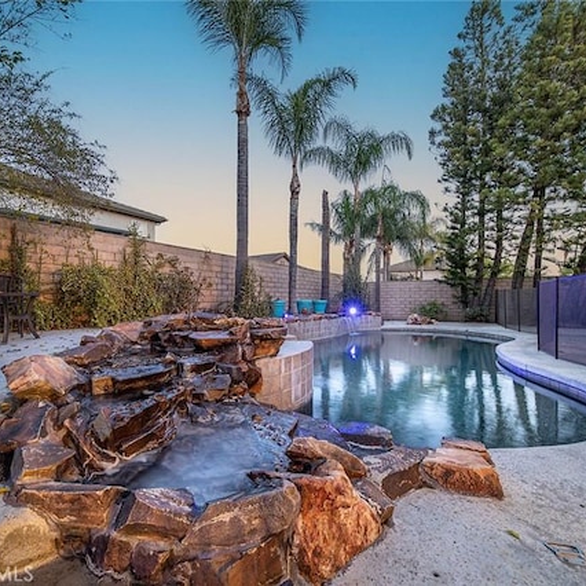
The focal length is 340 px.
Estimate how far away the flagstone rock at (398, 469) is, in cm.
183.6
